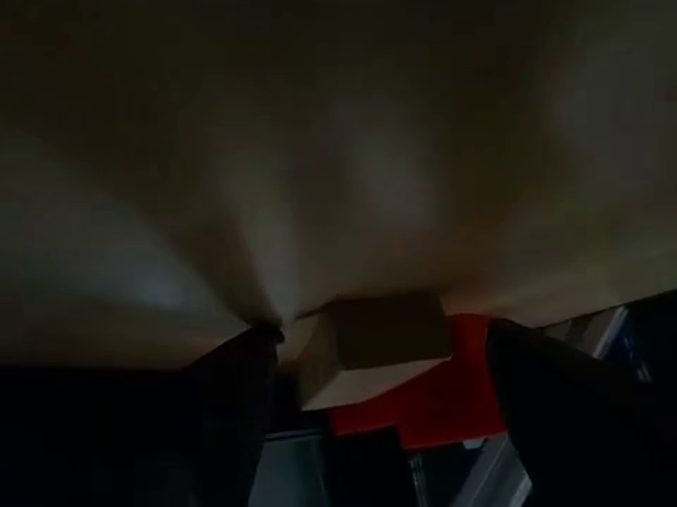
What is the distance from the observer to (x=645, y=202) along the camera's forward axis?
0.068 meters

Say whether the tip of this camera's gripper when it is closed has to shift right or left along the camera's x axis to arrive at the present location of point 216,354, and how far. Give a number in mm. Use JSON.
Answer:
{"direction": "left", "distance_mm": 33}

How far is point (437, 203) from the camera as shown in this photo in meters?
0.056

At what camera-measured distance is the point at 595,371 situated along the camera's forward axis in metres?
0.074

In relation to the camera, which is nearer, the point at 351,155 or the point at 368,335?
the point at 351,155

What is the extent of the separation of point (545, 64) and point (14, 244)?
5.4 centimetres

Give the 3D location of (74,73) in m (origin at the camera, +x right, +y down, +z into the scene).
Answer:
(-0.018, -0.012, 0.030)

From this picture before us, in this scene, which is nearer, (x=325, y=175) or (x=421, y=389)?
(x=325, y=175)

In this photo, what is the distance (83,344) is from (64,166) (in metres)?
0.062

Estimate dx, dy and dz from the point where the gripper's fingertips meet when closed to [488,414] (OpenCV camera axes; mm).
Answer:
(29, 23, 11)

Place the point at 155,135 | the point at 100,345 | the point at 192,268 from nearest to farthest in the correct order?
1. the point at 155,135
2. the point at 192,268
3. the point at 100,345

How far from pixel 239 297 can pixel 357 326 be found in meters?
0.027

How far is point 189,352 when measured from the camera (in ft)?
0.361

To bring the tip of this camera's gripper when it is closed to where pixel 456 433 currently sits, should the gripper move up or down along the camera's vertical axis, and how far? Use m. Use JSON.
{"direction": "down", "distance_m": 0.029}

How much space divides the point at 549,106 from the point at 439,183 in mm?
14

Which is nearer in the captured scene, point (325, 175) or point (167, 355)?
point (325, 175)

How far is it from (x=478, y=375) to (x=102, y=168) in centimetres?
10.7

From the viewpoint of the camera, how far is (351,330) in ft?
0.301

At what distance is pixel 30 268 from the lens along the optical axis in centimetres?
5.4

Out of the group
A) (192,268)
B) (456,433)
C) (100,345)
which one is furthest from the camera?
(456,433)

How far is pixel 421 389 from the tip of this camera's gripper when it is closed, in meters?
0.027

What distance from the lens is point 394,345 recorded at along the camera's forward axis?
0.093 meters

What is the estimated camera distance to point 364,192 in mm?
50

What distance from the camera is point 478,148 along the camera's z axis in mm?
46

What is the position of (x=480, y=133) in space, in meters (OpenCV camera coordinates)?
(0.014, -0.012, 0.044)

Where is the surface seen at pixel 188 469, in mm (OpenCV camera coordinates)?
(-21, 30, 62)

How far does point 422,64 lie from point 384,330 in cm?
6.6
